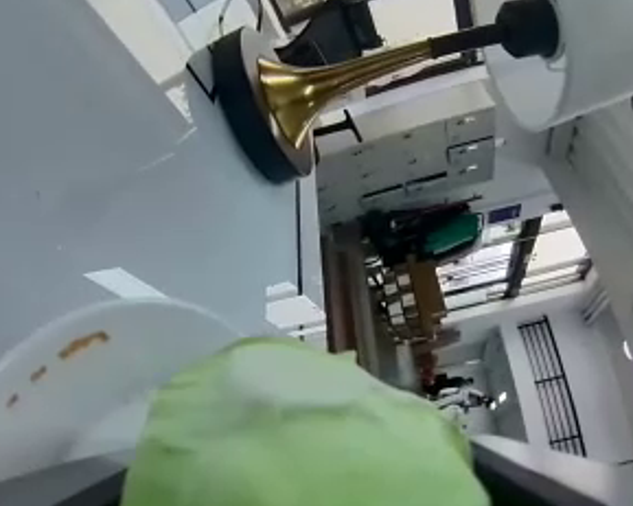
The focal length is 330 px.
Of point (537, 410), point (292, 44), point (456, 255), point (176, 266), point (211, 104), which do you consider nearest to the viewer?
point (176, 266)

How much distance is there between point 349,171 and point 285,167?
2865mm

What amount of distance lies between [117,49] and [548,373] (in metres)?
6.32

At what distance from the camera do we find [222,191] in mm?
183

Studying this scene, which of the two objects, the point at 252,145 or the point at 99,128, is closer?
the point at 99,128

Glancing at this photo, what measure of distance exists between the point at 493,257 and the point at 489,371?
2.09m

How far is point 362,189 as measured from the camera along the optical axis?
10.471 ft

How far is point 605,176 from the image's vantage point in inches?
100.86

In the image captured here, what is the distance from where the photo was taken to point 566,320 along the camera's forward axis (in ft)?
16.30

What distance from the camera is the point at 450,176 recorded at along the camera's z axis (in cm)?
304.2

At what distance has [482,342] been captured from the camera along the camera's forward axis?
5504 mm

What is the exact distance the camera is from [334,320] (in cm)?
275.8

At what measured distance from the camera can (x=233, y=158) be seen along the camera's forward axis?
0.677 ft

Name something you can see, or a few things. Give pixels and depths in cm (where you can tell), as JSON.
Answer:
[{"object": "white dish", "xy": [38, 380]}, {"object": "white shade", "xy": [574, 20], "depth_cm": 14.3}]

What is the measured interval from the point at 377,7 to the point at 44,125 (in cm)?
312.1

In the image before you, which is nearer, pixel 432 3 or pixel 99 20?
pixel 99 20

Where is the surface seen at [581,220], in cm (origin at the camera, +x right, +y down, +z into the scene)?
(278.3, -39.6, 294.6)

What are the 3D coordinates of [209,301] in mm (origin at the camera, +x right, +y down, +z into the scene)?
(-50, 22, 147)
